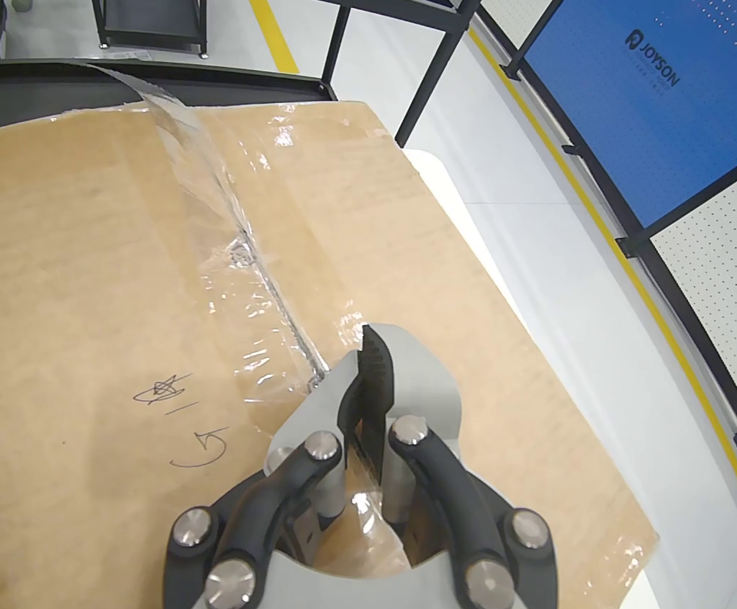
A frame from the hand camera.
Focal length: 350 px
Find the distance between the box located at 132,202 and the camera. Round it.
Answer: Maybe 6 inches.
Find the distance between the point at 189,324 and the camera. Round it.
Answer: Maybe 5 inches.
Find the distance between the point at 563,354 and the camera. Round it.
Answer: Maybe 52 inches.
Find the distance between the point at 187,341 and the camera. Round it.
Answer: Maybe 5 inches.
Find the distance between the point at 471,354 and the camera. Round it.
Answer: Maybe 7 inches.
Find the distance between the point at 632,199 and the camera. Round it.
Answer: Maybe 64 inches.
